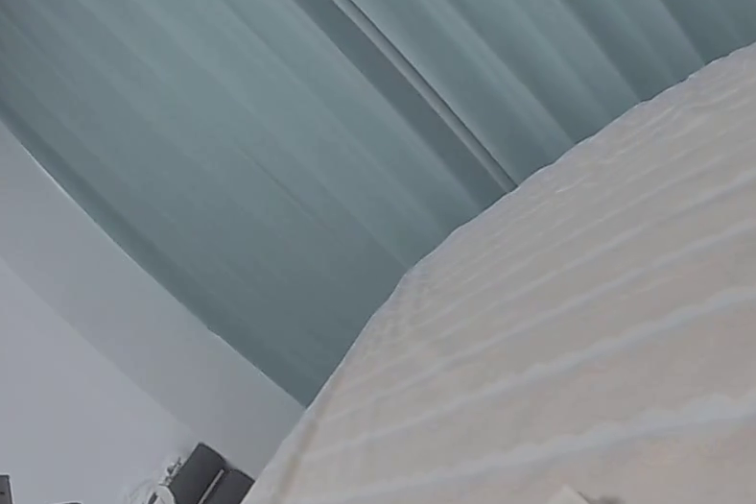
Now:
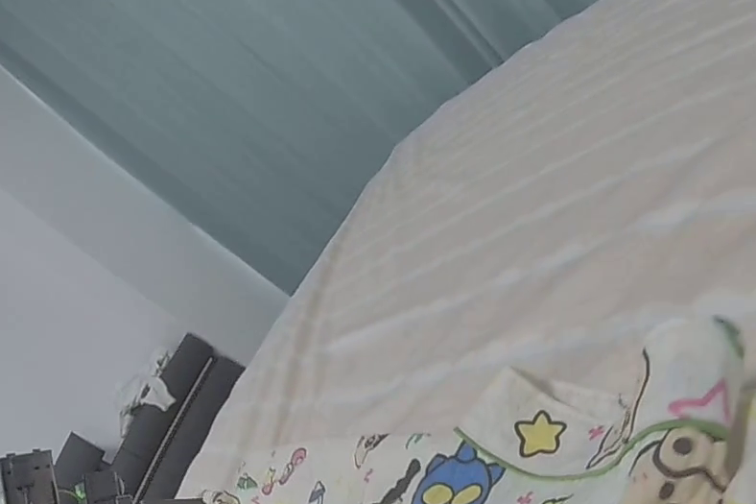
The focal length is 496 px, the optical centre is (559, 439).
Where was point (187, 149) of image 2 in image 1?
[206, 259]
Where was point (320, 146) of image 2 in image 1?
[335, 266]
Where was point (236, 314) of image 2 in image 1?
[251, 426]
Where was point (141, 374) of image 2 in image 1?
[149, 482]
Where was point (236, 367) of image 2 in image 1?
[246, 479]
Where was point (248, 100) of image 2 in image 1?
[263, 215]
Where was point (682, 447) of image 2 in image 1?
moved
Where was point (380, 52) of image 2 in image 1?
[392, 173]
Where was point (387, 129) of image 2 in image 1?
[401, 252]
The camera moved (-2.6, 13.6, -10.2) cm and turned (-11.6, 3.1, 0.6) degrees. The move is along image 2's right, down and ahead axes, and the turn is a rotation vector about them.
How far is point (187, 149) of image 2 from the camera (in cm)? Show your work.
Same point in image 1: (206, 259)
Lens distortion: too large to triangulate
Estimated depth ≈ 153.0 cm
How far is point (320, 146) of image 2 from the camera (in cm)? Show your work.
Same point in image 1: (335, 266)
Lens distortion: too large to triangulate
Estimated depth ≈ 151.2 cm
